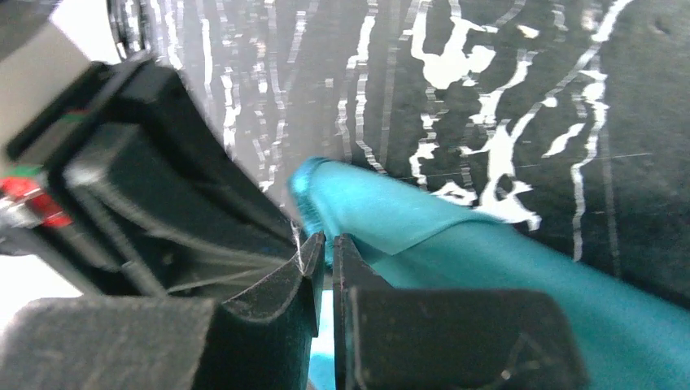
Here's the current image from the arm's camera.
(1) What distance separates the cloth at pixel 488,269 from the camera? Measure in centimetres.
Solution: 10.2 centimetres
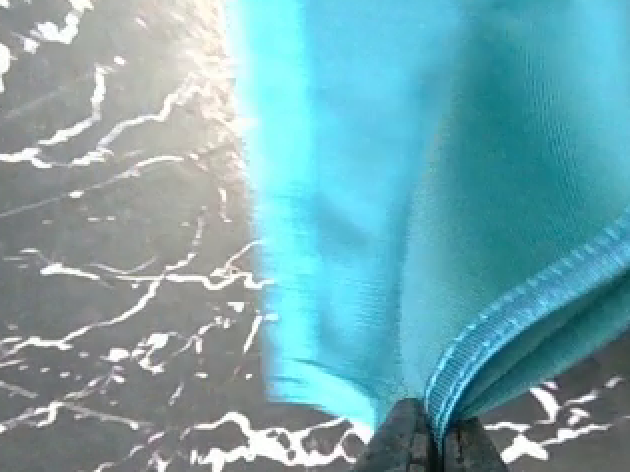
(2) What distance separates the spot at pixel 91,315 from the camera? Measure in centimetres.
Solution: 38.7 centimetres
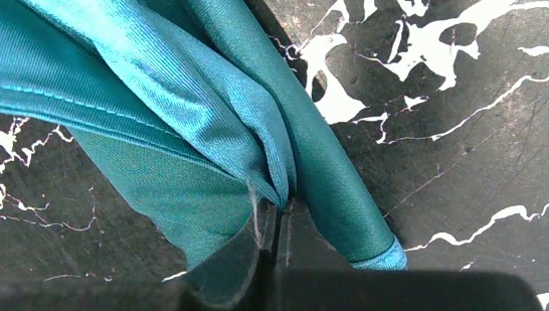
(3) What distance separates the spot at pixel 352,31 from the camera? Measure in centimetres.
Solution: 12.5 centimetres
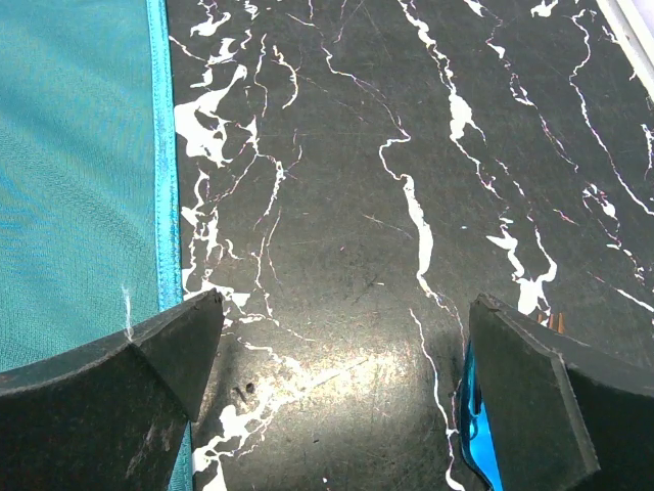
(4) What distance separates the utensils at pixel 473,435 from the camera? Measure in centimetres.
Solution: 15.8 centimetres
